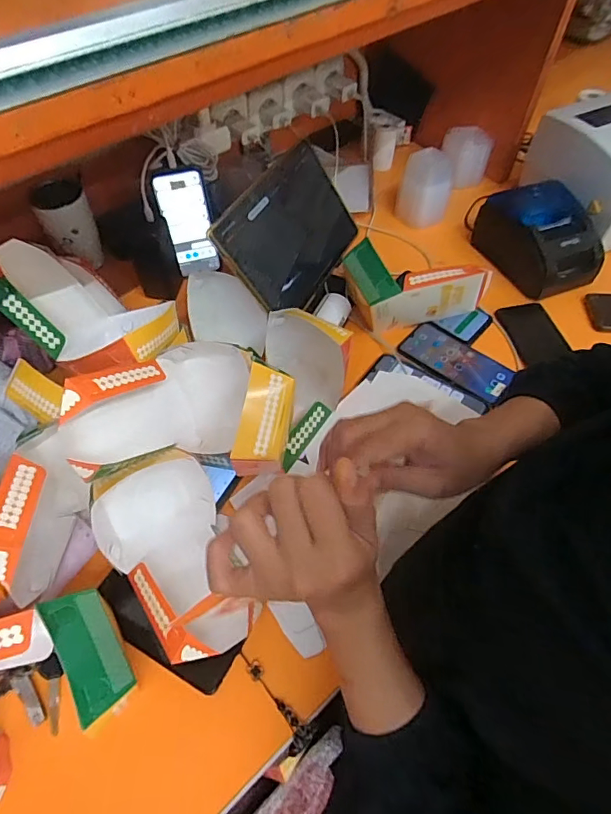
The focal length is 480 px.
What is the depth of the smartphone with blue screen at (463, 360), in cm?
68.5
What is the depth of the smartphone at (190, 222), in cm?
75.6
